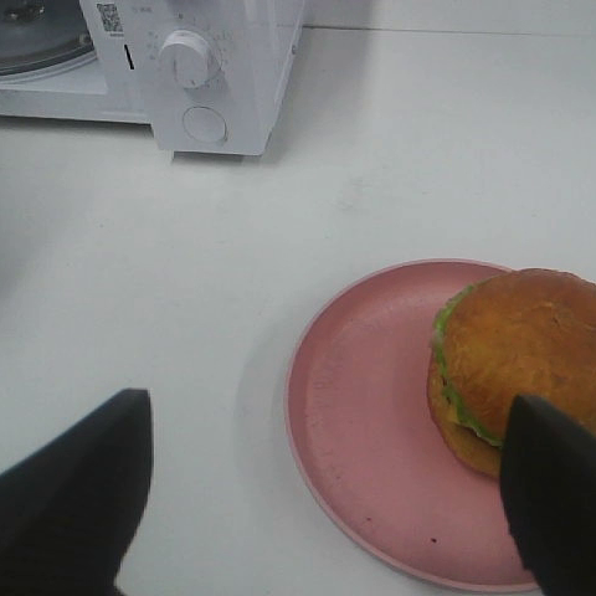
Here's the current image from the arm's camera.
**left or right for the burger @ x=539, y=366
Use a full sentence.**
With the gripper as reference, the burger @ x=539, y=366 sits to the right.

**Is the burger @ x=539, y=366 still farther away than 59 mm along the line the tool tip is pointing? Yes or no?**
yes

